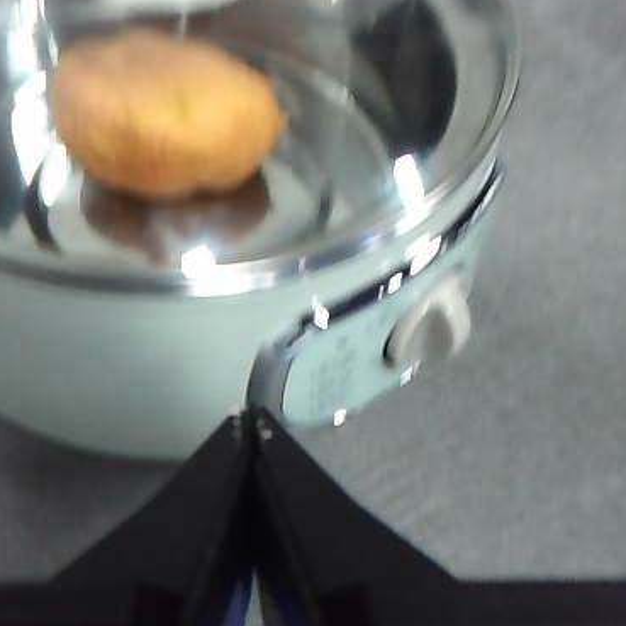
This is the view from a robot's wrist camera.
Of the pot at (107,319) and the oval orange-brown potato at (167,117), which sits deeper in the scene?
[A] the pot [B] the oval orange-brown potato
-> B
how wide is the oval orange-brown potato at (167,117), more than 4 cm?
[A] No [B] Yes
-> B
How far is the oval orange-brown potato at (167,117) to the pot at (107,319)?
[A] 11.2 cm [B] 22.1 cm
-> A
